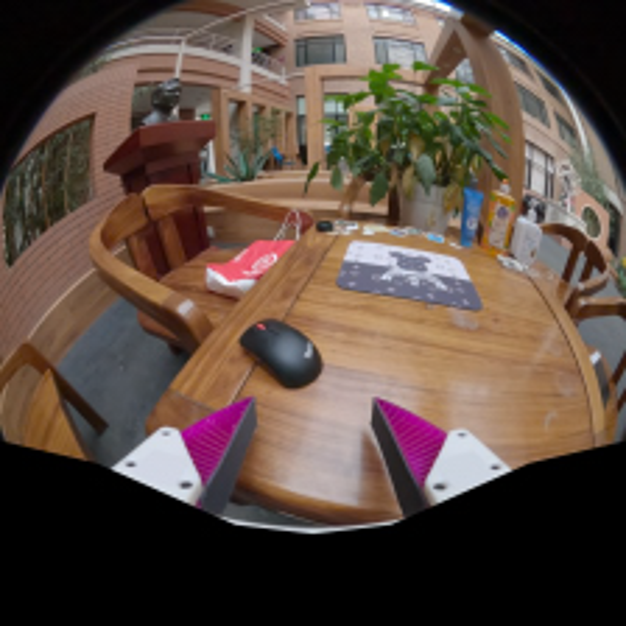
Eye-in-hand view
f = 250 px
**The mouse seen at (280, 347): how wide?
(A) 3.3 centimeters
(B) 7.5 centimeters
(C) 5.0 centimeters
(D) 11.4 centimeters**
(C)

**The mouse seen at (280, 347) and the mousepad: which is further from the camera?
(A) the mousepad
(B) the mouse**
(A)

